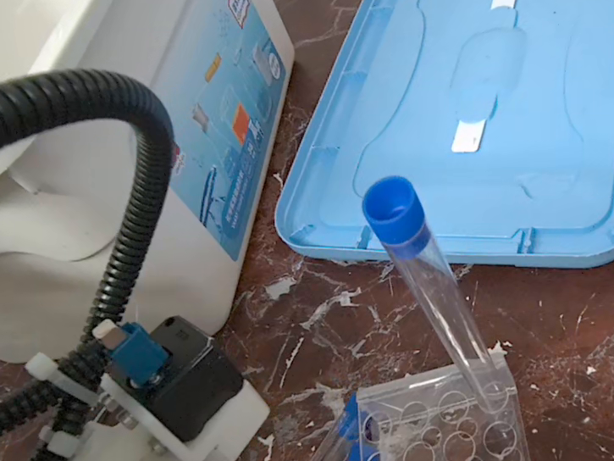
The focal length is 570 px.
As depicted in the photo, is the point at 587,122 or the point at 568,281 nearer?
the point at 568,281

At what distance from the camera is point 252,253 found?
0.43 m

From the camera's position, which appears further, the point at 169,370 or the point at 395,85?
the point at 395,85

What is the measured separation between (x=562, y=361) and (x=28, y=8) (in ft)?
1.67

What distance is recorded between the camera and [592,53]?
0.37 metres

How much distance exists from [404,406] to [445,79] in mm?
239

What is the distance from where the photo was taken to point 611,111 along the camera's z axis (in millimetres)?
336

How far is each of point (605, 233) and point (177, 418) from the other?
0.23m

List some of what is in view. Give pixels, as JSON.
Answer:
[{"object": "standing tube", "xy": [436, 280]}]

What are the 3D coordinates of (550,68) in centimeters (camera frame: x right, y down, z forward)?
(17.0, -10.7, 38.4)

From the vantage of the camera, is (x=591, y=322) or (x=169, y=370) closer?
(x=169, y=370)

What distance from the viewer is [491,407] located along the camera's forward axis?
0.866 feet

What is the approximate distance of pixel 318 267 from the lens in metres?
0.39

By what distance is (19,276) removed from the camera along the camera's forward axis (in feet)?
1.13

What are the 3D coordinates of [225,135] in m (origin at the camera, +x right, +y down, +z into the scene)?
(-0.047, -0.056, 0.412)

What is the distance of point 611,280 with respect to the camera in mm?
281

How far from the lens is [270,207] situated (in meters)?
0.45

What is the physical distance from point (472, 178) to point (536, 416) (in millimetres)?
156
